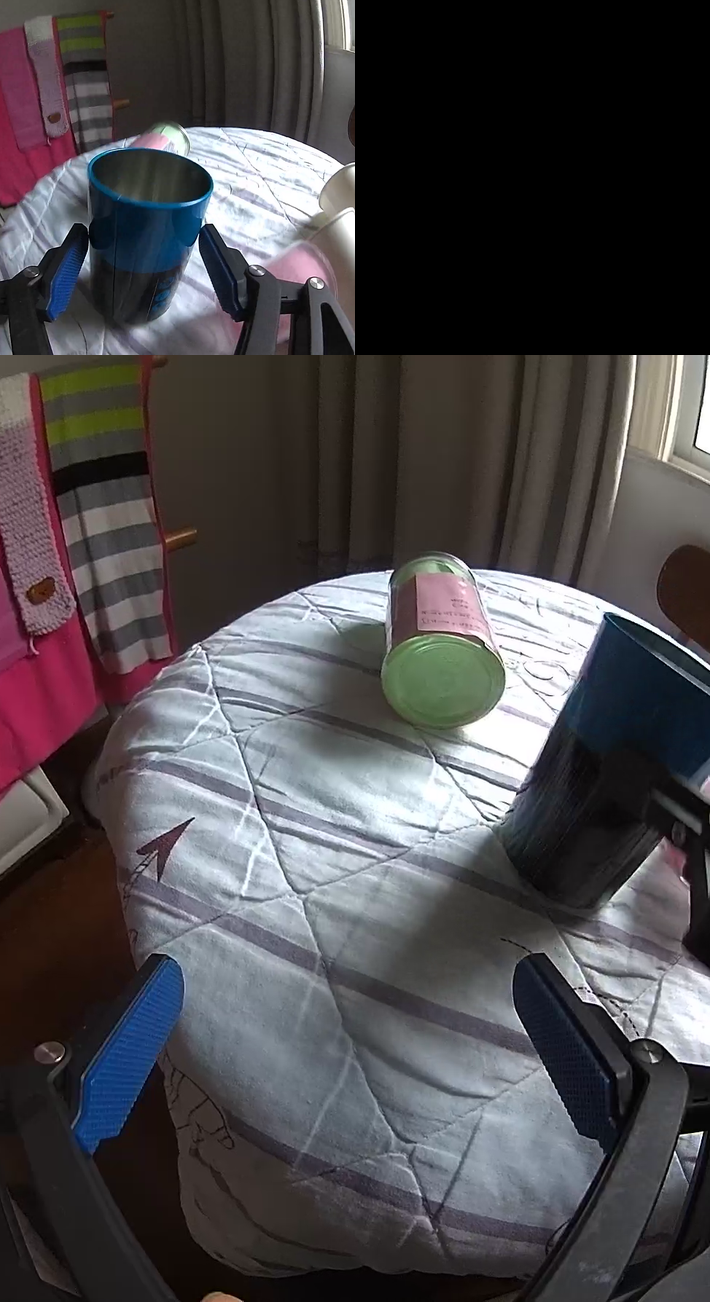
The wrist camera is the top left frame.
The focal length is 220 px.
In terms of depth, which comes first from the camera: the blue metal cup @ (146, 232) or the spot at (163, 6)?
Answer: the blue metal cup @ (146, 232)
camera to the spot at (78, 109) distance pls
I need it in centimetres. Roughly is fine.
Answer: around 87 cm
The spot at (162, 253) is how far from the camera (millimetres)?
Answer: around 99 mm
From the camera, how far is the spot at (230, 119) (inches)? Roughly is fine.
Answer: around 42 in
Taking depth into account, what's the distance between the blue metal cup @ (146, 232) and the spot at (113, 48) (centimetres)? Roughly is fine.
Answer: around 128 cm
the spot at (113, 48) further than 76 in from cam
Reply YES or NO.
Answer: NO
